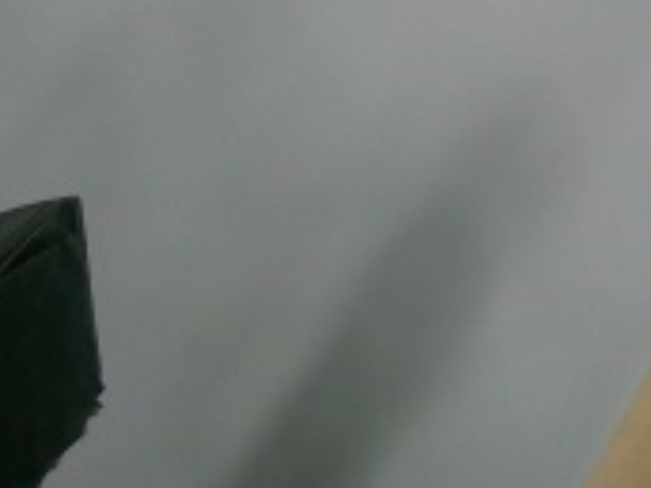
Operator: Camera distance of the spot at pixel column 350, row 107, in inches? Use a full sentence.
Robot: From the viewpoint of this photo, the spot at pixel column 350, row 107 is 7.1 in away.
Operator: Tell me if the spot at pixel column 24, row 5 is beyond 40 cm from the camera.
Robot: no
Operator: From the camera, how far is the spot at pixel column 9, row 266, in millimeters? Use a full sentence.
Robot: The spot at pixel column 9, row 266 is at a depth of 79 mm.
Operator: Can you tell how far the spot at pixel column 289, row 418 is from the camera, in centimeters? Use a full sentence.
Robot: The z-distance from the camera to the spot at pixel column 289, row 418 is 17.3 cm.
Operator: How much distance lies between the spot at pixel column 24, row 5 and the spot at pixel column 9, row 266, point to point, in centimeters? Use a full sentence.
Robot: A straight line from the spot at pixel column 24, row 5 to the spot at pixel column 9, row 266 would be 11.4 cm long.
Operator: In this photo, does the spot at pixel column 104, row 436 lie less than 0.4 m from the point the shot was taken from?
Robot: yes
